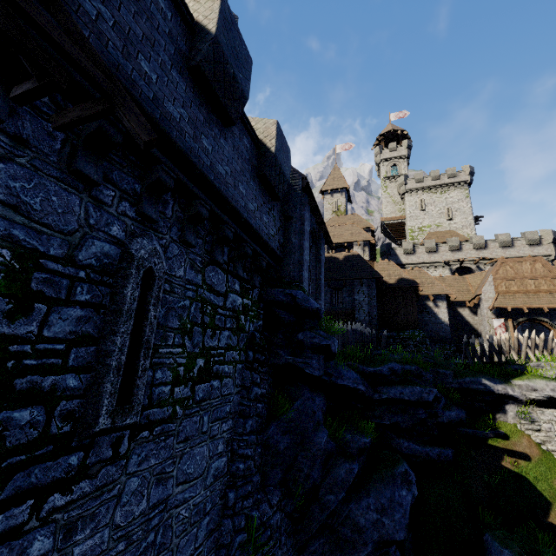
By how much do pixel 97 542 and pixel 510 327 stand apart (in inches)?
1114

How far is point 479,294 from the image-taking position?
80.8 feet

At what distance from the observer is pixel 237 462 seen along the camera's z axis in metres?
6.41

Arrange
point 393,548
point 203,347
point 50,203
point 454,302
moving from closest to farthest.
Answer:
point 50,203 → point 203,347 → point 393,548 → point 454,302

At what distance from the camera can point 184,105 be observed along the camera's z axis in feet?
15.7

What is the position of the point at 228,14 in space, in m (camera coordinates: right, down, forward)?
(-0.96, -5.07, 5.34)

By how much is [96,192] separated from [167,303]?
1959 millimetres

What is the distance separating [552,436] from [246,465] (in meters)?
16.9

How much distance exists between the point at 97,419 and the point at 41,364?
95cm

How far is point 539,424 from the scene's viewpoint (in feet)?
47.4

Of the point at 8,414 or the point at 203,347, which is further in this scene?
the point at 203,347

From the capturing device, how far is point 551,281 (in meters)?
23.2

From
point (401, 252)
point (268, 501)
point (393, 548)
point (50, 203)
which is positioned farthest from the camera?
point (401, 252)

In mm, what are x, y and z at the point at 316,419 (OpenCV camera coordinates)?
(1300, 4749, 9352)

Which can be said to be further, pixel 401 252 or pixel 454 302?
pixel 401 252

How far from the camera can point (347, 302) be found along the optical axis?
2244 centimetres

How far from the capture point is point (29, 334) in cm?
285

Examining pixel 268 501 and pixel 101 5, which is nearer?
pixel 101 5

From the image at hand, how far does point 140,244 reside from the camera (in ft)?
13.5

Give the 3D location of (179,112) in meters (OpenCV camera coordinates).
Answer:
(-1.65, -2.76, 4.64)

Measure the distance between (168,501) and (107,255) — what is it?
13.3 ft

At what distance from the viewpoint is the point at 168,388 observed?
4.64m

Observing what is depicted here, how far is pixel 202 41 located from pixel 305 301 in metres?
6.87
